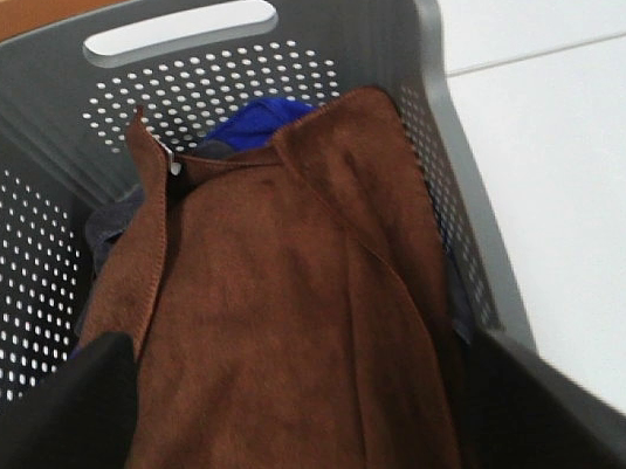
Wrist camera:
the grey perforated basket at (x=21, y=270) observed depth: 34.7 centimeters
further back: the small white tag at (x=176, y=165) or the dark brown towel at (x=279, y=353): the small white tag
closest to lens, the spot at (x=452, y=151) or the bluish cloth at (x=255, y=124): the spot at (x=452, y=151)
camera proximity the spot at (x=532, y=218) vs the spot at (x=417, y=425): the spot at (x=417, y=425)
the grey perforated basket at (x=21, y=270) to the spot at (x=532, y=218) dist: 33.6 centimeters
